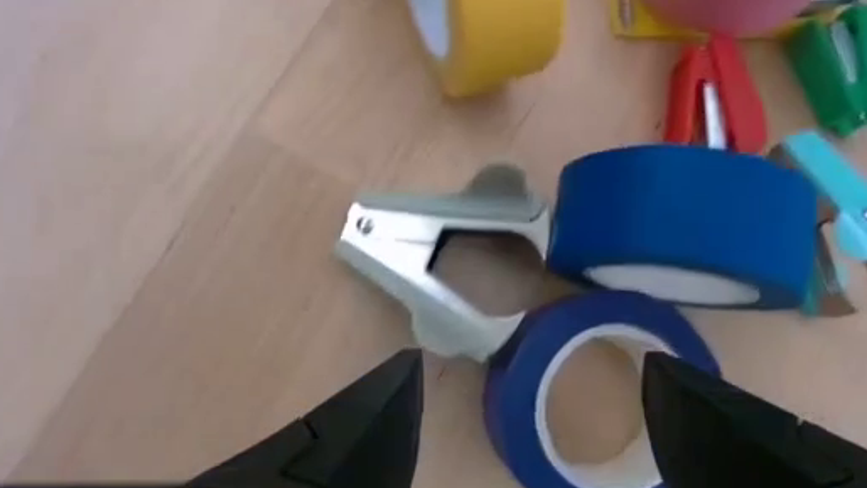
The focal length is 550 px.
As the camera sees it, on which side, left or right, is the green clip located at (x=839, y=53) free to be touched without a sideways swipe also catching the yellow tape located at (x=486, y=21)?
right
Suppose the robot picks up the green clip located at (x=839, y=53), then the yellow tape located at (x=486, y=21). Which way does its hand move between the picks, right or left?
left
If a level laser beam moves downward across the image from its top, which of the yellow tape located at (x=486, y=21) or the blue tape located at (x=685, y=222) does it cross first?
the yellow tape
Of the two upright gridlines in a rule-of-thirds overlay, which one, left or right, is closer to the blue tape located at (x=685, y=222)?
right
